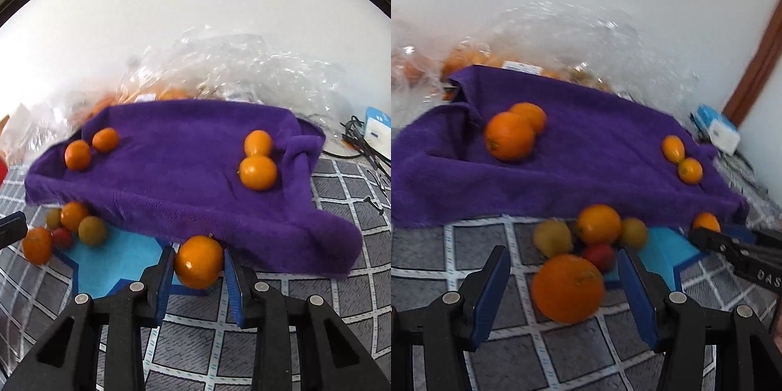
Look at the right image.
1. At what distance from the camera does the blue mat at <670, 251> appear? Measure in centimetres.
21.0 centimetres
2. Who's closer to the camera, the surface at <501, 171> or the purple towel at <568, 153>?
The surface at <501, 171>
3. Which is further into the scene, the surface at <509, 350> or the orange at <706, 222>?
The orange at <706, 222>
4. The surface at <639, 79> is further than the surface at <486, 368> by how much? Measure in centimetres.
32.7 centimetres
5. distance from camera to the surface at <519, 63>? Measure in centimetres.
30.8 centimetres
6. Now find how far the purple towel at <568, 153> is from the blue mat at <670, 251>. Measure in centimetres.
13.8 centimetres
